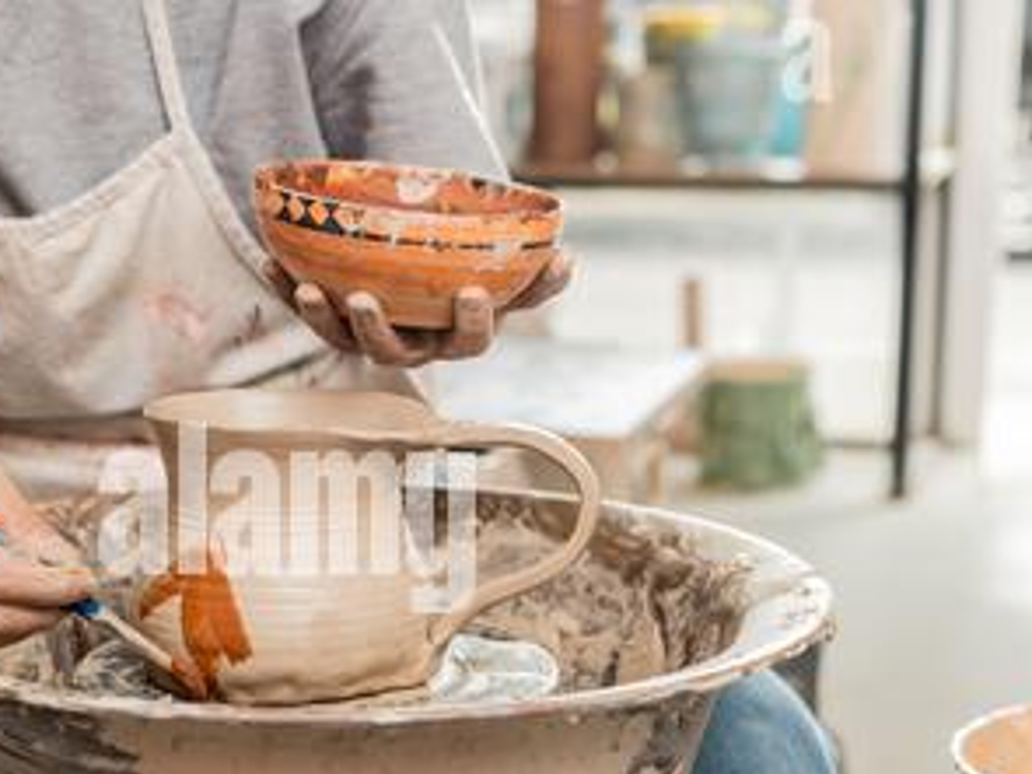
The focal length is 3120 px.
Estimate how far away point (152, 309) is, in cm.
156.6
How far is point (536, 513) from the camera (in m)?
1.450
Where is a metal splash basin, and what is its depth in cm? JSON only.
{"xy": [376, 768], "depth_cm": 116.8}
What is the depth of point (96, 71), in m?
1.525
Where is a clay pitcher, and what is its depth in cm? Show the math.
Pixel: (327, 541)
Edge pixels: (138, 583), (596, 506)
Size in pixels = sqrt((596 - 138)^2 + (583 - 506)^2) = 464 px
True size: about 18.7 cm
Distance = focal length * true size / size in pixels = 3120 * 18.7 / 464 = 125.7 cm
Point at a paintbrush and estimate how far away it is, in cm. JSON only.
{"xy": [1, 541], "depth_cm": 126.0}
